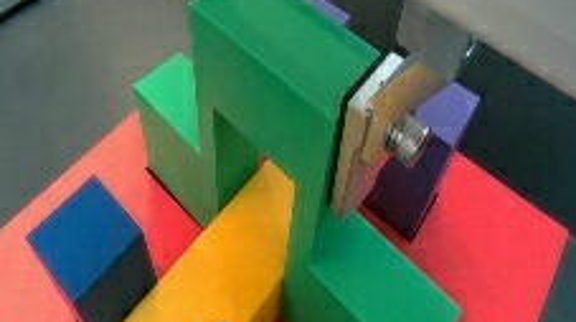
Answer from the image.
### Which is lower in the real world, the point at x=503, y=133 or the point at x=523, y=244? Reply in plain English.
It's the point at x=503, y=133.

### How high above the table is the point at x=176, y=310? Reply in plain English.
Its height is 0.082 metres.

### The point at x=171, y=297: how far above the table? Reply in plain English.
Its height is 0.082 metres.

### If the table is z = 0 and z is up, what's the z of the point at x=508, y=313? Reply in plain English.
It's 0.054 metres up.

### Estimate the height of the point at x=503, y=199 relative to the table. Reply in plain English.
Its height is 0.054 metres.

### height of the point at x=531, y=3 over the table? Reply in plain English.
Its height is 0.195 metres.

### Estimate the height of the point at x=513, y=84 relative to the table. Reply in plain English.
It's 0.056 metres up.

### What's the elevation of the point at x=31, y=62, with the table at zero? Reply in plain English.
Its height is 0.000 metres.

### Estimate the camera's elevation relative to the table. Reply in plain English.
It's 0.228 metres up.

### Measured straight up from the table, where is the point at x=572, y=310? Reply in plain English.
Its height is 0.000 metres.

